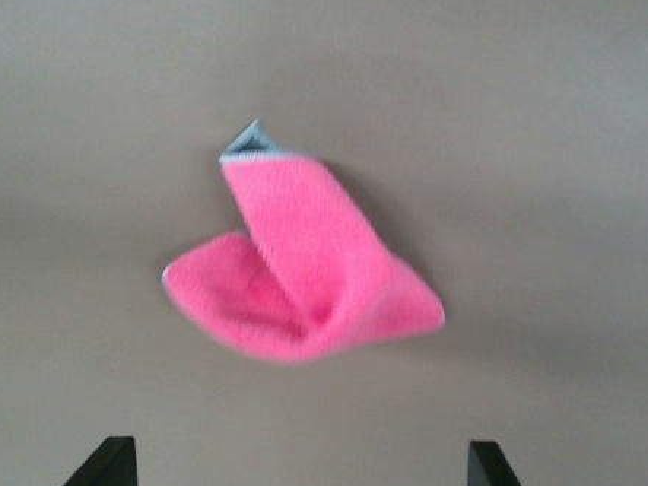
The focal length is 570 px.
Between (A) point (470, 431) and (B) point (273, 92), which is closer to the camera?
(B) point (273, 92)

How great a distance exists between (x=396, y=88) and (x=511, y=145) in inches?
3.44

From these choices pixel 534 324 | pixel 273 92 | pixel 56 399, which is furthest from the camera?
pixel 56 399

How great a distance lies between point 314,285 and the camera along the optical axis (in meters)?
0.36

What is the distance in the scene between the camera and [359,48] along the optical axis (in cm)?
36.5

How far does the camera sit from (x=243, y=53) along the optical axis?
36.8 centimetres

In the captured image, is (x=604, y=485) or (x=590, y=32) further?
(x=604, y=485)

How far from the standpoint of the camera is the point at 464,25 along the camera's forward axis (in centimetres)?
35.9

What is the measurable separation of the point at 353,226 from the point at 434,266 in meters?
0.09

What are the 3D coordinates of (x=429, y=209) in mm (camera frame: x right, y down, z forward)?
(74, -23, 392)

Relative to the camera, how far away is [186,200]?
1.300 ft

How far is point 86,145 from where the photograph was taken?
38.7 centimetres

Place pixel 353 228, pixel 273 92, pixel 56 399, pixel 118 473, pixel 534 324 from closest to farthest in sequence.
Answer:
pixel 118 473 → pixel 353 228 → pixel 273 92 → pixel 534 324 → pixel 56 399

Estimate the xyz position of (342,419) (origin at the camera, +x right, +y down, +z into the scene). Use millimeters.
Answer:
(14, 138, 440)

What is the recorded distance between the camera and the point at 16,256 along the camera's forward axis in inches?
16.17

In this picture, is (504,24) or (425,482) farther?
(425,482)

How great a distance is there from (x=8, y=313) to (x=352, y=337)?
0.843ft

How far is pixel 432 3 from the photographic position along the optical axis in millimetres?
356

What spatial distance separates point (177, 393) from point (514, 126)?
1.036 ft

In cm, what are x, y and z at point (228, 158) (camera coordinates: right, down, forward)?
(-5.9, -5.2, 35.2)

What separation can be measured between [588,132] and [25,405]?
18.22 inches

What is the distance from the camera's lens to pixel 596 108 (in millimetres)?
370

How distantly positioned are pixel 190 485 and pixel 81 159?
0.882 ft
